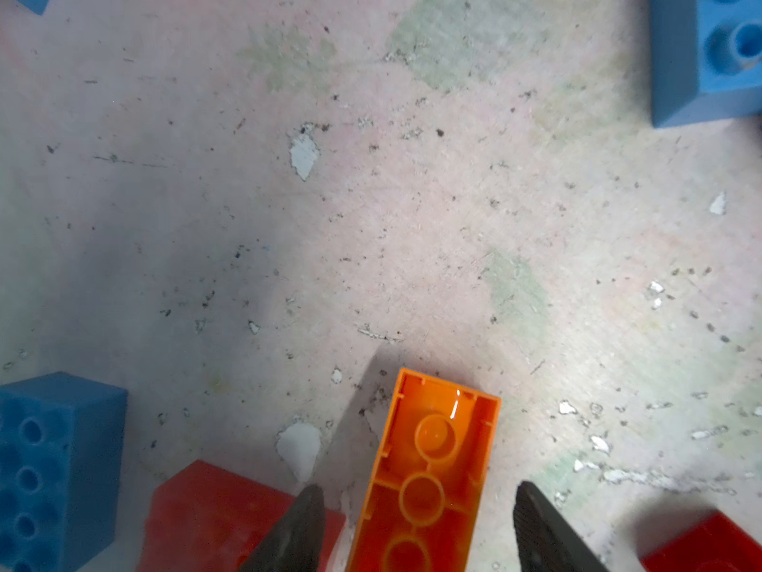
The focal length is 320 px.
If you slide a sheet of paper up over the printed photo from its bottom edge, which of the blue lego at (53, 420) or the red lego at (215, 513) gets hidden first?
the red lego
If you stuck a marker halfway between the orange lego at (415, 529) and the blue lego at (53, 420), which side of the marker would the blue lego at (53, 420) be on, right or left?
left
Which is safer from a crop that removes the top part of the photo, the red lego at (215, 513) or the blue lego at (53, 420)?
the red lego
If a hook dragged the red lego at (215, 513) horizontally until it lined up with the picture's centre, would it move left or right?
right
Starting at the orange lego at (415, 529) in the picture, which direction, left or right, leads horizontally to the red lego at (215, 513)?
left
